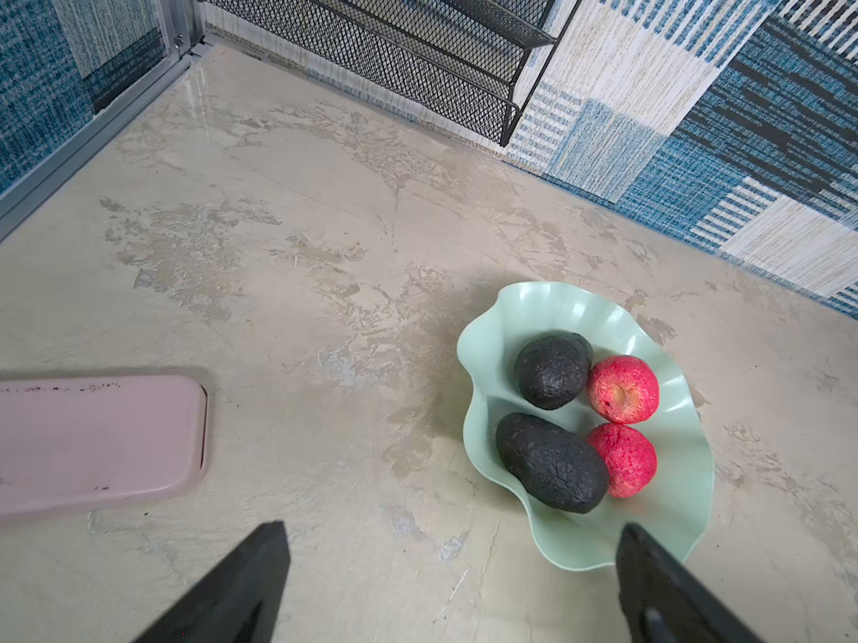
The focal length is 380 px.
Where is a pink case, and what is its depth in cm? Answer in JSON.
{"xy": [33, 447], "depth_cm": 20.2}
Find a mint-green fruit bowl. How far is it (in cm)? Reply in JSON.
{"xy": [536, 308], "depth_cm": 35.4}
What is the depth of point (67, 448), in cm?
20.6
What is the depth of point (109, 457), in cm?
21.1
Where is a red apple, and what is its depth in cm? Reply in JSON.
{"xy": [623, 386], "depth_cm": 32.1}
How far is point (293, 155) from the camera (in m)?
0.415
